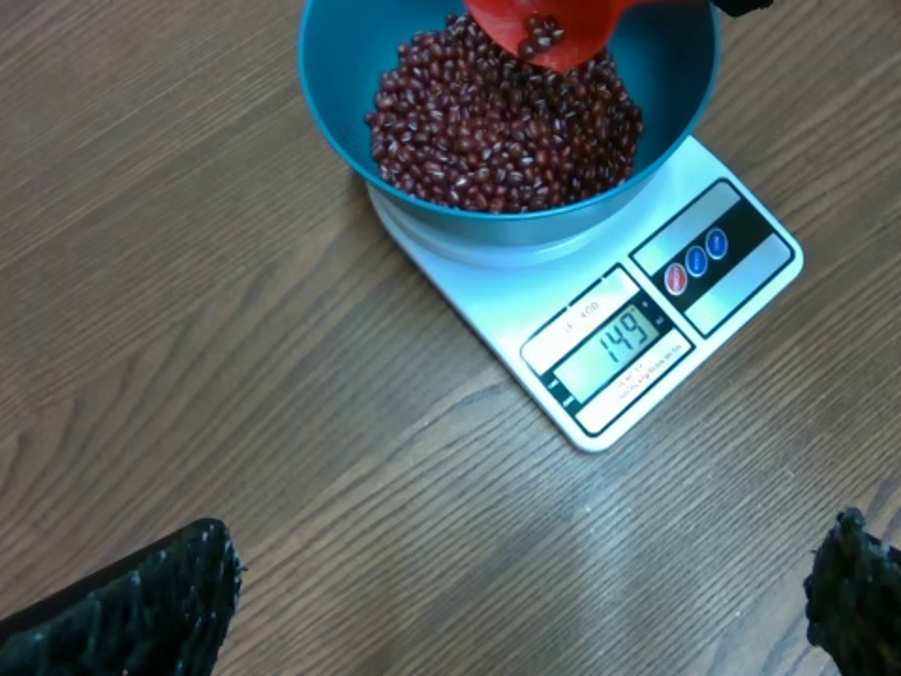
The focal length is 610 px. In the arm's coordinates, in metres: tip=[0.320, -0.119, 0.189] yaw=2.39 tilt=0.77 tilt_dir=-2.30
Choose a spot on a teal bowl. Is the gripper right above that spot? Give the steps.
Teal bowl: pixel (665, 46)
Going straight down, the gripper lands at: (541, 546)
Gap right in the image ≈ 0.057 m
Gap up in the image ≈ 0.219 m
Image right, in the arm's axes = (cos(yaw), sin(yaw)) = (cos(2.39), sin(2.39)) = (-0.731, 0.683)
Image up, in the arm's axes = (-sin(yaw), cos(yaw)) = (-0.683, -0.731)
Move = gap right × image right + gap up × image up = 0.057 × (-0.731, 0.683) + 0.219 × (-0.683, -0.731) = (-0.191, -0.121) m
New position = tip + move = (0.320, -0.119) + (-0.191, -0.121) = (0.129, -0.240) m
Length of the move = √((-0.191)² + (-0.121)²) = 0.226 m
Lined up (within 0.02 m)? 0.226 ≥ 0.02, so no
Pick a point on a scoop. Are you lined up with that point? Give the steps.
Scoop: pixel (594, 30)
Going straight down, the gripper lands at: (541, 546)
Gap right in the image ≈ 0.020 m
Gap up in the image ≈ 0.180 m
Image right, in the arm's axes = (cos(yaw), sin(yaw)) = (cos(2.39), sin(2.39)) = (-0.731, 0.683)
Image up, in the arm's axes = (-sin(yaw), cos(yaw)) = (-0.683, -0.731)
Move = gap right × image right + gap up × image up = 0.020 × (-0.731, 0.683) + 0.180 × (-0.683, -0.731) = (-0.138, -0.118) m
New position = tip + move = (0.320, -0.119) + (-0.138, -0.118) = (0.182, -0.237) m
Length of the move = √((-0.138)² + (-0.118)²) = 0.182 m
Lined up (within 0.02 m)? 0.182 ≥ 0.02, so no
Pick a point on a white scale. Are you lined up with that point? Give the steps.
White scale: pixel (605, 308)
Going straight down, the gripper lands at: (541, 546)
Gap right in the image ≈ 0.030 m
Gap up in the image ≈ 0.109 m
Image right, in the arm's axes = (cos(yaw), sin(yaw)) = (cos(2.39), sin(2.39)) = (-0.731, 0.683)
Image up, in the arm's axes = (-sin(yaw), cos(yaw)) = (-0.683, -0.731)
Move = gap right × image right + gap up × image up = 0.030 × (-0.731, 0.683) + 0.109 × (-0.683, -0.731) = (-0.096, -0.059) m
New position = tip + move = (0.320, -0.119) + (-0.096, -0.059) = (0.224, -0.178) m
Length of the move = √((-0.096)² + (-0.059)²) = 0.113 m
Lined up (within 0.02 m)? 0.113 ≥ 0.02, so no
